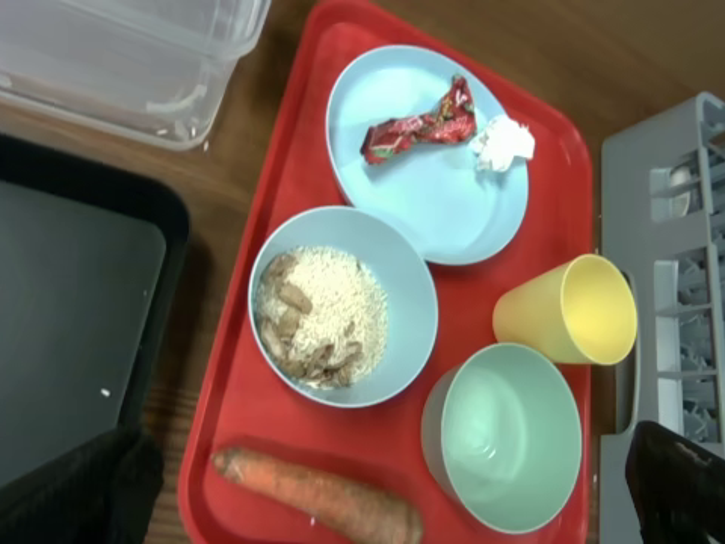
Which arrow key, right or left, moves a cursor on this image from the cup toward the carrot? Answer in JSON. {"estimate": "left"}
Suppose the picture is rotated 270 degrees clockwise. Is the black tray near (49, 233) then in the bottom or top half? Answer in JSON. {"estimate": "bottom"}
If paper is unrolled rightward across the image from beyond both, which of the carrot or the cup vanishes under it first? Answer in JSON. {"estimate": "the carrot"}
